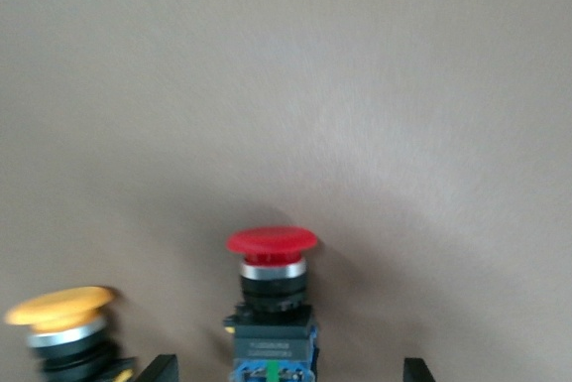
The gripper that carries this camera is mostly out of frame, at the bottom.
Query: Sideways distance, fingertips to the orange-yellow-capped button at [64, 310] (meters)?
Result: 0.098 to the left
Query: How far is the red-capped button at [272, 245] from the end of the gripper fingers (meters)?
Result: 0.054
